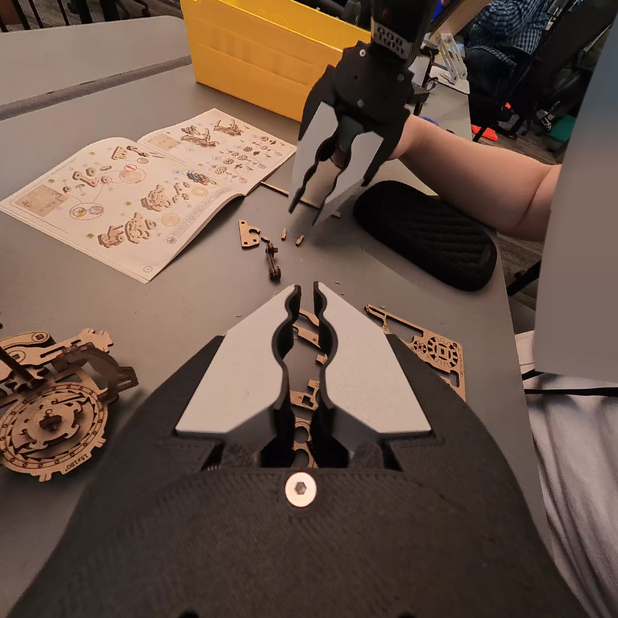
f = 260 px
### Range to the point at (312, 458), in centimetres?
16.2

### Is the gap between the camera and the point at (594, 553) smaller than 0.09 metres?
no

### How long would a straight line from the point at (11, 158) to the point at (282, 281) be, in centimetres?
27.6

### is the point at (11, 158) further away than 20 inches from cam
no

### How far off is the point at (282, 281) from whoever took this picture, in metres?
0.240

